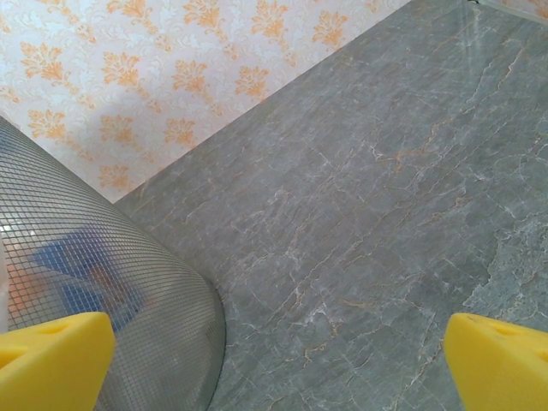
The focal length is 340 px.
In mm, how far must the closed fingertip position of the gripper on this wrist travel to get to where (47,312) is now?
174

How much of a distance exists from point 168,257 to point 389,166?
9.64 inches

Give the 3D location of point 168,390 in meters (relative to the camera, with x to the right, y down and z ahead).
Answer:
(-0.085, 0.146, 0.259)

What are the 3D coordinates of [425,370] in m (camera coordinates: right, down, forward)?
(0.103, 0.117, 0.231)

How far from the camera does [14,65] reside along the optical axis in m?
0.434

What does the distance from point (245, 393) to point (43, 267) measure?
0.614 ft

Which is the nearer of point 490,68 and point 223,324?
point 223,324

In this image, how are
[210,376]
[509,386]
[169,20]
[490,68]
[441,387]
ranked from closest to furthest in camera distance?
[509,386], [441,387], [210,376], [490,68], [169,20]

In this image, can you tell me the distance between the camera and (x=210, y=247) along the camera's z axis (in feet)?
1.344

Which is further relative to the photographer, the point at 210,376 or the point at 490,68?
the point at 490,68

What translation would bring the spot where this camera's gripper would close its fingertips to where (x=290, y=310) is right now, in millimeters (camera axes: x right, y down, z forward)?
(12, 64, 215)

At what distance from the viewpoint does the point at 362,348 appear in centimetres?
25.9

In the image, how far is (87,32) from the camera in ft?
1.411

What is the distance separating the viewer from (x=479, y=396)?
0.260ft

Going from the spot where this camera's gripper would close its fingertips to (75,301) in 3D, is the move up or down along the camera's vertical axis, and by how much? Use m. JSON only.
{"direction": "down", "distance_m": 0.029}

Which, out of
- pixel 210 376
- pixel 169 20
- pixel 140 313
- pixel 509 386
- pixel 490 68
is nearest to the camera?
pixel 509 386

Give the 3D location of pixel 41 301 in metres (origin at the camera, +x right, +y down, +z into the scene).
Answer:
(-0.139, 0.058, 0.195)

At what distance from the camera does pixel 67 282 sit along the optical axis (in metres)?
0.214

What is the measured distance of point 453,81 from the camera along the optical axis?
0.371 meters

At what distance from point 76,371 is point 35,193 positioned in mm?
180

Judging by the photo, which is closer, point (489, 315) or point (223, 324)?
point (489, 315)

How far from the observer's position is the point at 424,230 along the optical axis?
0.949ft

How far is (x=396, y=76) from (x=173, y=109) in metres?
0.331

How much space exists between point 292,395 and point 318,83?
0.409 meters

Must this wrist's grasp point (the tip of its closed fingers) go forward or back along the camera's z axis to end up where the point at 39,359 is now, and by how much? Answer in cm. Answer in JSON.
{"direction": "back", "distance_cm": 2.6}

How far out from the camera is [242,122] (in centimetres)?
54.0

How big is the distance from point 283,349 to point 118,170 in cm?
43.3
